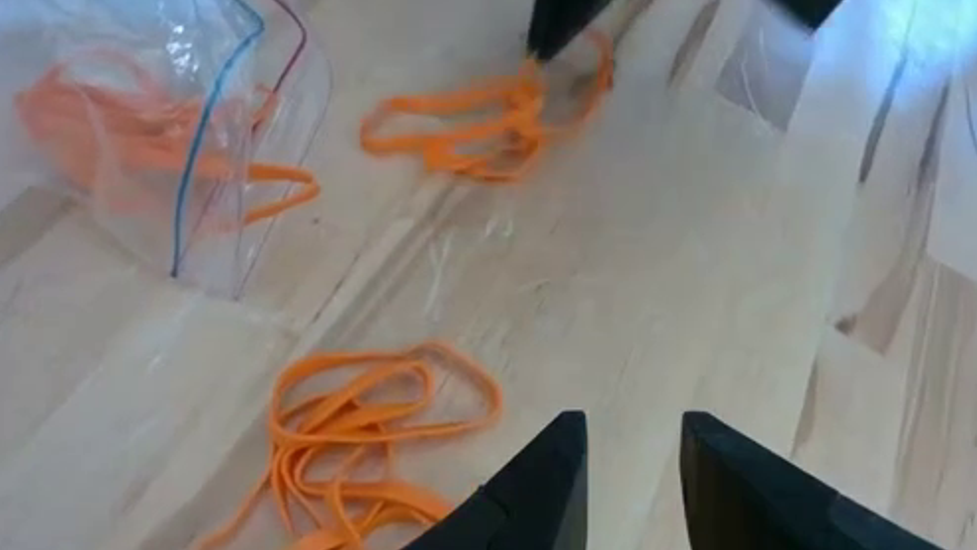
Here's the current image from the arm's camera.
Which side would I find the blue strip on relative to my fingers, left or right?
Left.
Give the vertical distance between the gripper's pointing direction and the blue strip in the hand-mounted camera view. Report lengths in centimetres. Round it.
Up: 8 cm.
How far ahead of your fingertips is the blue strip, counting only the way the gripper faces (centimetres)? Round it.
Approximately 19 cm.
